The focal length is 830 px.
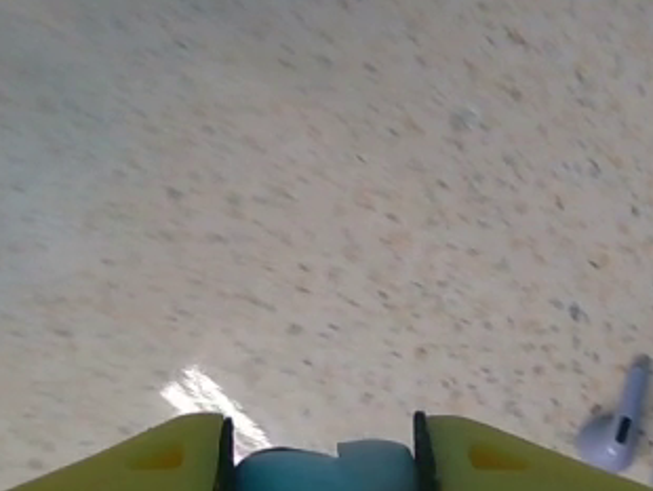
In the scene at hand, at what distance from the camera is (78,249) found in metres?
0.341

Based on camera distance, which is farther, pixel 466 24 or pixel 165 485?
pixel 466 24

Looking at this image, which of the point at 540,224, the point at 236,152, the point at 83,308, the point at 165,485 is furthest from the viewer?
the point at 83,308

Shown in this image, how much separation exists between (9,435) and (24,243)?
79 mm

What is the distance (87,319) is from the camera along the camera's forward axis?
1.106 feet

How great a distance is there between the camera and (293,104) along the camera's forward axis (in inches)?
12.01

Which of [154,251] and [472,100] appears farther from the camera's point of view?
[154,251]

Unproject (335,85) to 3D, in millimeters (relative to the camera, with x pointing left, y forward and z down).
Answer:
(-3, 299, -59)

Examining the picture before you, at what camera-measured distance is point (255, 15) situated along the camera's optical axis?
0.314 meters

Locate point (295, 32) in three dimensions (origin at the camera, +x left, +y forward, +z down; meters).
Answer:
(0.012, 0.306, -0.081)

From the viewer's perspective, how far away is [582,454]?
256 millimetres

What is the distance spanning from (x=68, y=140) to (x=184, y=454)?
0.289m

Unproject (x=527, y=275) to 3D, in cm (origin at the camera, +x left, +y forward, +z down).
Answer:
(-6.4, 26.8, 0.9)

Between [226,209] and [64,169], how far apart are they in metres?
0.082

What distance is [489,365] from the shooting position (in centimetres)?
27.2

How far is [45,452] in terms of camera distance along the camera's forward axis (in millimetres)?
341

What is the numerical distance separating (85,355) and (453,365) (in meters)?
0.151

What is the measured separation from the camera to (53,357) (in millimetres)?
343

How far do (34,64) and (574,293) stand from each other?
0.809 feet

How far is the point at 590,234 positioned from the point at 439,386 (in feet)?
0.229

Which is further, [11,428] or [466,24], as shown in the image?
[11,428]

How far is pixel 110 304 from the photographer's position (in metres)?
0.333

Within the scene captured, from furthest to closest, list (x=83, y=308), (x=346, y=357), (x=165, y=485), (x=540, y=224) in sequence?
(x=83, y=308) → (x=346, y=357) → (x=540, y=224) → (x=165, y=485)
